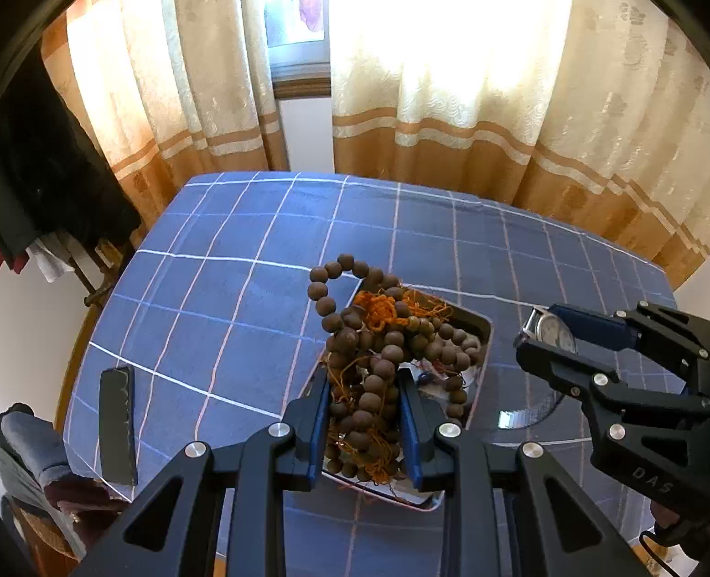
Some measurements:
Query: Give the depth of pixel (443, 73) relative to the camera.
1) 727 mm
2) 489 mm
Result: 2
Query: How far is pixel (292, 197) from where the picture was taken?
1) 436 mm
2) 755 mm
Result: 1
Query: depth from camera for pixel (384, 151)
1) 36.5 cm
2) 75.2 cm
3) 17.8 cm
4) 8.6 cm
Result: 2
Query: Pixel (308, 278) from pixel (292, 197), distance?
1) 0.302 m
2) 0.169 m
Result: 2
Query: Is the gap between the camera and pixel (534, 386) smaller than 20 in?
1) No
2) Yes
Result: 2
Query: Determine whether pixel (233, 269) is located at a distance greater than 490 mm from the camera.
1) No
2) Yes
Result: 1
